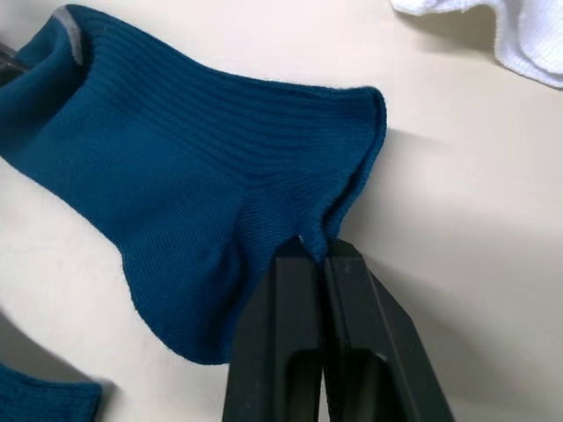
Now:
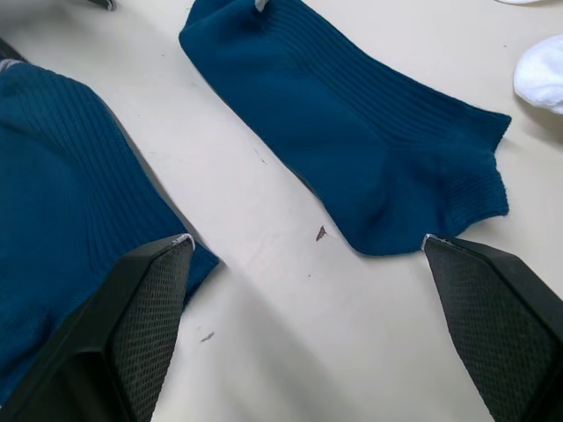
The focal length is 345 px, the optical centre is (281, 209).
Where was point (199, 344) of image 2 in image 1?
out of view
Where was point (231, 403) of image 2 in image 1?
out of view
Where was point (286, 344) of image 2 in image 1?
out of view
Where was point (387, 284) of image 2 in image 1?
hidden
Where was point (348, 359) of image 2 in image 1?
out of view
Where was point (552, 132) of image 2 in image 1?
[452, 37]
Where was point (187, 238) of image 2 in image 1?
on the gripper
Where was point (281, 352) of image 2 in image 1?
out of view
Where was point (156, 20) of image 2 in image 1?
out of view
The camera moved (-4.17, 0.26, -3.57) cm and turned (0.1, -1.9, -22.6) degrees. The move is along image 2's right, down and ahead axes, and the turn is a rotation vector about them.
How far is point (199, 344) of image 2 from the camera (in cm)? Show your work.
In image 1: out of view, so can't triangulate
Depth ≈ 13.2 cm
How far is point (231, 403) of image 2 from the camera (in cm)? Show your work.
In image 1: out of view, so can't triangulate
Depth ≈ 12.4 cm
